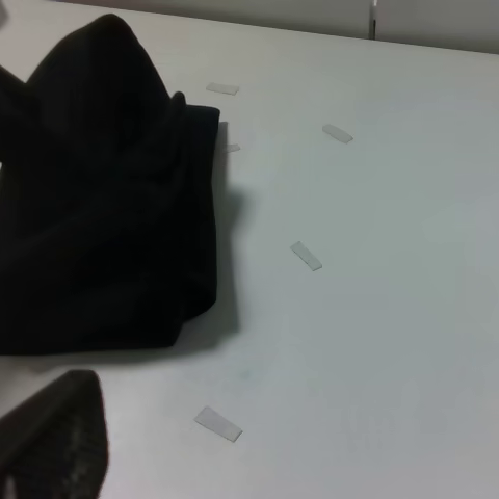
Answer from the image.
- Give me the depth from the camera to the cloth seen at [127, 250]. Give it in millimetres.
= 393
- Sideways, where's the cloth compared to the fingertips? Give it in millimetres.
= 124 to the left
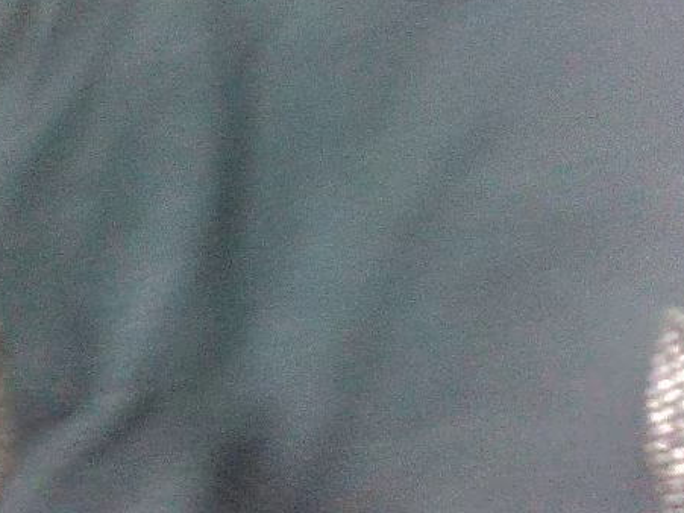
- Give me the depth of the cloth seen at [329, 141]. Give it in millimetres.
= 202
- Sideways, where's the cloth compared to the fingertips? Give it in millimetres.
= 4 to the right
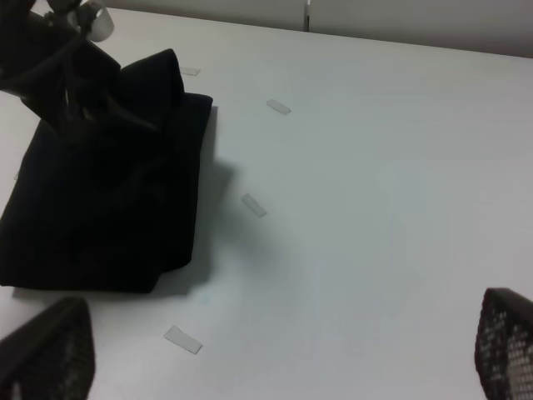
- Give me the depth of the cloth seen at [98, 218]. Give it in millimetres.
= 410
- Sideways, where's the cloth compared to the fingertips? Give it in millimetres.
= 139 to the left
